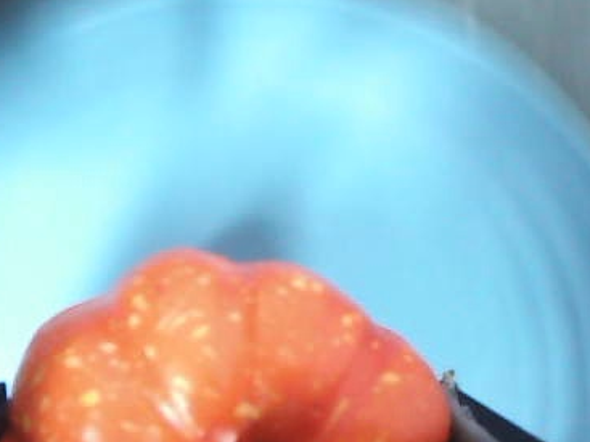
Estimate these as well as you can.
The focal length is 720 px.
the spot at (229, 243) vs the spot at (275, 418), which is further away

the spot at (229, 243)

Looking at this photo, is the spot at (523, 420) farther from the camera than the spot at (225, 275)? Answer yes or no.

yes

Are the camera and the spot at (270, 203) separated by more than 15 cm? Answer yes or no.

yes

